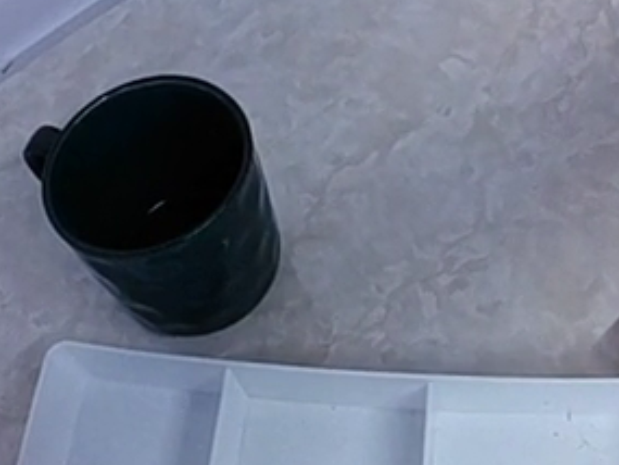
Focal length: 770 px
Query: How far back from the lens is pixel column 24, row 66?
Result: 466 millimetres
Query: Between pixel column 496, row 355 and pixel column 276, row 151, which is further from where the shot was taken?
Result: Pixel column 276, row 151
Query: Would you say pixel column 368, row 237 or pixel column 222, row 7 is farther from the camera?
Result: Pixel column 222, row 7
